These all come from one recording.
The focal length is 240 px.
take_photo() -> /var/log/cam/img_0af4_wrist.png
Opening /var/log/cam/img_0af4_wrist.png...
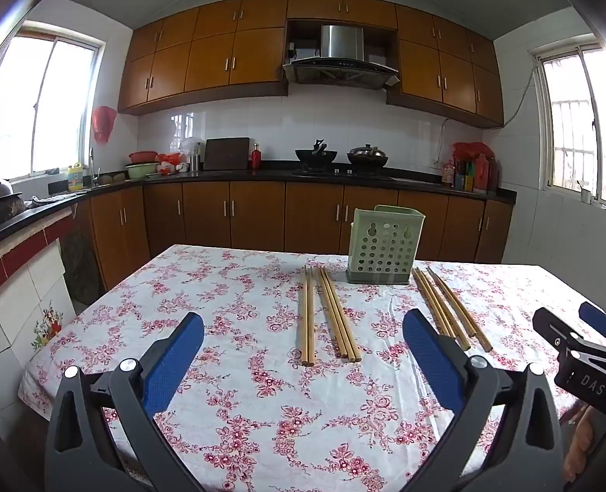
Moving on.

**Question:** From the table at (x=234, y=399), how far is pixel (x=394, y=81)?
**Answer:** Somewhere around 2.04 m.

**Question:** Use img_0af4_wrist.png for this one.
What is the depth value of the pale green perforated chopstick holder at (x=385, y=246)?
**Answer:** Estimated at 0.41 m.

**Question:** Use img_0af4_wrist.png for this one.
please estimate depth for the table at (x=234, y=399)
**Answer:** About 0.19 m from the camera.

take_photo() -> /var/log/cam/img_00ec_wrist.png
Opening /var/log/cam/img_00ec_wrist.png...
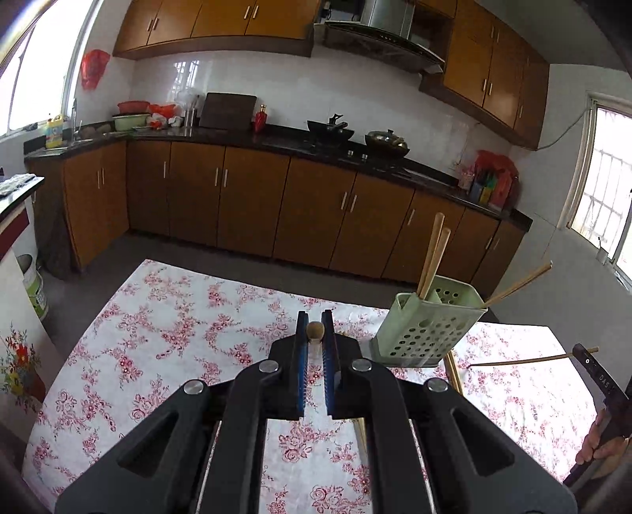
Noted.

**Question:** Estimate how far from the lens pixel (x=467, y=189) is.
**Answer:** Depth: 1.73 m.

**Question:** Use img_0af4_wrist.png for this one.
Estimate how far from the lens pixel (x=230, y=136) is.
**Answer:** About 1.91 m.

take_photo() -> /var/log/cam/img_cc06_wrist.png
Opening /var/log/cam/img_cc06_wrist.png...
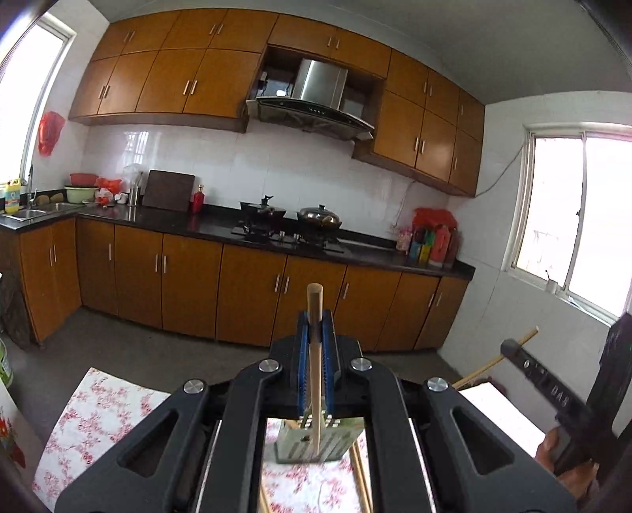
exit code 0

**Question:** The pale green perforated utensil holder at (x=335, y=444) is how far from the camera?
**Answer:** Close to 0.31 m.

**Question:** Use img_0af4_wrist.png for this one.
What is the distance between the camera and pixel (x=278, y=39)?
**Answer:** Looks like 1.30 m.

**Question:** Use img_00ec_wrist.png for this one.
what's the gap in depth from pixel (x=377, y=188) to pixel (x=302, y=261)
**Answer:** Around 0.25 m deeper.

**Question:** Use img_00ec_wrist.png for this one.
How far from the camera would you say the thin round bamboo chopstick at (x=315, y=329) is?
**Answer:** Roughly 0.12 m from the viewpoint.

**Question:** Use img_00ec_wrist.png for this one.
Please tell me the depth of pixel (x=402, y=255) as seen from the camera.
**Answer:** The camera is 1.55 m from pixel (x=402, y=255).

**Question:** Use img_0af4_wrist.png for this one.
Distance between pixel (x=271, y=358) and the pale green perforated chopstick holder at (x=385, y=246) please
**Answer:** Somewhere around 0.28 m.

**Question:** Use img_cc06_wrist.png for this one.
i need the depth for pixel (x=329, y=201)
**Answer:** Roughly 1.92 m from the viewpoint.

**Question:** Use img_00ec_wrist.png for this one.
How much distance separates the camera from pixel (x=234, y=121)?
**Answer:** Close to 1.53 m.

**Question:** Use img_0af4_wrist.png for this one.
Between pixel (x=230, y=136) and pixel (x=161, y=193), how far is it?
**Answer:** It comes to 0.81 m.

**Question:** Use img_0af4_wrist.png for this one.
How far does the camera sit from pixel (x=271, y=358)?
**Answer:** Maybe 0.25 m.

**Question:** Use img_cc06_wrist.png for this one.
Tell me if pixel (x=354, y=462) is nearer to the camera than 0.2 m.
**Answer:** No

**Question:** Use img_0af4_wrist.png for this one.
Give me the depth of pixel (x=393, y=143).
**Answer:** Maybe 1.87 m.

